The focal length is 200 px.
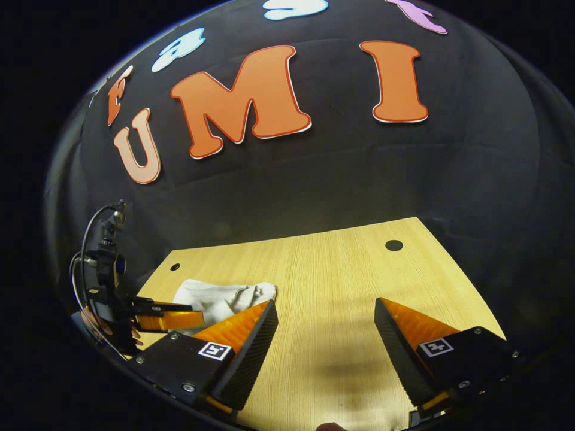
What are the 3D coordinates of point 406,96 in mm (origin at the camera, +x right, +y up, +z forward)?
(279, 359, 345)

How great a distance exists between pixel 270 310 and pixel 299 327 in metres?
0.293

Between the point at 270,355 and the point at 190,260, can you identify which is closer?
the point at 270,355

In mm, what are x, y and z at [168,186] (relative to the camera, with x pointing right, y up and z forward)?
(-441, 131, 626)

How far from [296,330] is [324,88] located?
62.4 centimetres

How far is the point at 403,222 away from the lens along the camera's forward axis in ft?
1.899

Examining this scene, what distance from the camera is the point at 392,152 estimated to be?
462 millimetres

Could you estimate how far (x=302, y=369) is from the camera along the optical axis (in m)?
0.254

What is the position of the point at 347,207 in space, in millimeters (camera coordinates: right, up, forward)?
(186, 32, 600)

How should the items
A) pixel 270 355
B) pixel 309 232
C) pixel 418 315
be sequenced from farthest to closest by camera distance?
pixel 309 232 → pixel 270 355 → pixel 418 315

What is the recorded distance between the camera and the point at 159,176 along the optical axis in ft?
1.971

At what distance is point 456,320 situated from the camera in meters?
0.220

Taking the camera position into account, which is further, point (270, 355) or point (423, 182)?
point (423, 182)

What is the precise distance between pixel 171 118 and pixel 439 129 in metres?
0.770

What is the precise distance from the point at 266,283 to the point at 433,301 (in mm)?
417

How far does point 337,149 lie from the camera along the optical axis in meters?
0.483

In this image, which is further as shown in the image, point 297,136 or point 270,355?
point 297,136

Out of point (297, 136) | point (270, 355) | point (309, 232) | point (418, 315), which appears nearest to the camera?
point (418, 315)

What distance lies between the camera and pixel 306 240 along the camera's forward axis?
0.653 m

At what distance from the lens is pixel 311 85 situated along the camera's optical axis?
375 mm

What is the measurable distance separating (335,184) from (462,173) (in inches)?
17.19

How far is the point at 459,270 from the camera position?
32.4 cm

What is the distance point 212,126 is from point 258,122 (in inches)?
5.16
